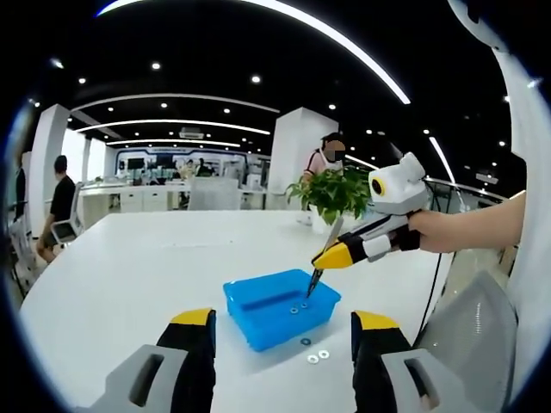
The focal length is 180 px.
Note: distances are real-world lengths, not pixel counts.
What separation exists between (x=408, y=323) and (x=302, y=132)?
317.5 cm

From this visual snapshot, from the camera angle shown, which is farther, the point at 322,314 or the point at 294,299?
the point at 294,299

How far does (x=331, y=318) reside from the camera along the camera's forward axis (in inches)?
11.60

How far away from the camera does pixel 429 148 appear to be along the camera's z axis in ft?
10.272

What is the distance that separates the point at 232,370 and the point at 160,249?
444 mm

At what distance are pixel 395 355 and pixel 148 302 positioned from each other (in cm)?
36.9

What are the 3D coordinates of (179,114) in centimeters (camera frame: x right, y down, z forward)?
(-262.3, -274.5, 338.7)

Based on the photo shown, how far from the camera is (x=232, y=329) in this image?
246 mm

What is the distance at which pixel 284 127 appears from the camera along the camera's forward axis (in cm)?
326.8

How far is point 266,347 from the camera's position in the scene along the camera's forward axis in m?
0.211

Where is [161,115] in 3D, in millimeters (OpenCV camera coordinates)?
(-3072, -2698, 3174)

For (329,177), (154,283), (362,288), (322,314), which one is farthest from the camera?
(329,177)

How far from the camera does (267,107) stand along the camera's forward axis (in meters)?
3.279

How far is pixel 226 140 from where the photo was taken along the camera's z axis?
4.604 m

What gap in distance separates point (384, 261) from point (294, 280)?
0.411 m

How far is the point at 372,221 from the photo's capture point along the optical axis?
245 mm

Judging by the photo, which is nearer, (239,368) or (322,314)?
(239,368)

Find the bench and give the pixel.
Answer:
(129, 276)
